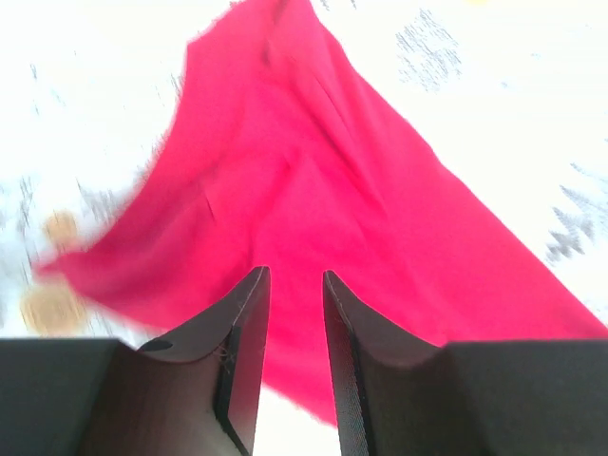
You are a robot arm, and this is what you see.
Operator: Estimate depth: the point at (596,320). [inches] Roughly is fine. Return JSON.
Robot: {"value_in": 13}
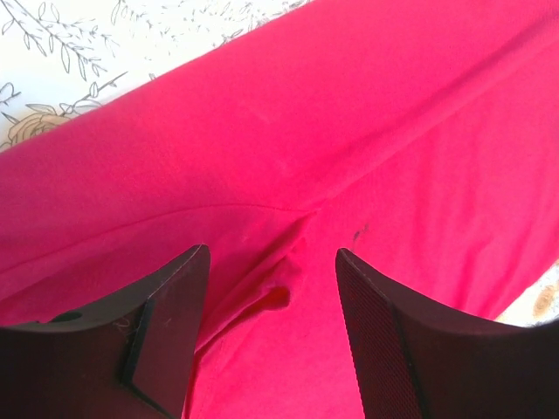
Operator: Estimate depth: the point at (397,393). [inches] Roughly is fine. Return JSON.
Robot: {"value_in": 3}
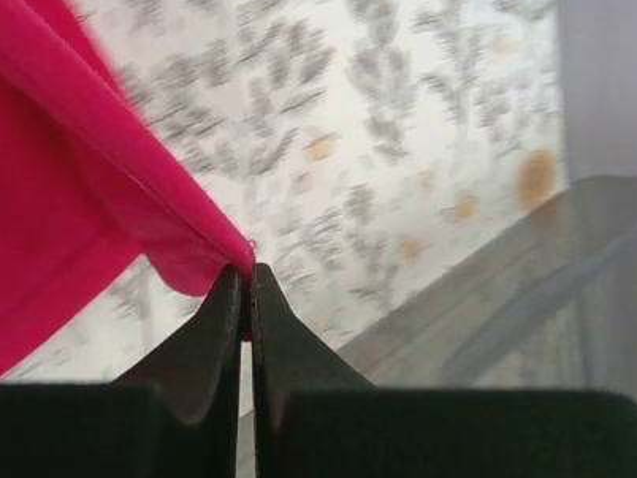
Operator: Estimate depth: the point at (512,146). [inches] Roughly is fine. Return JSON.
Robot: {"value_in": 15}
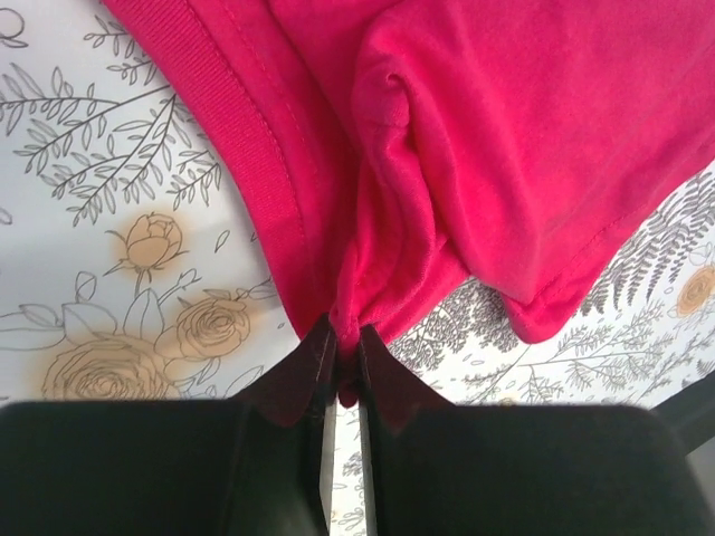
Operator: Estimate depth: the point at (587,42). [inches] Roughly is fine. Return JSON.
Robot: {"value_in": 6}
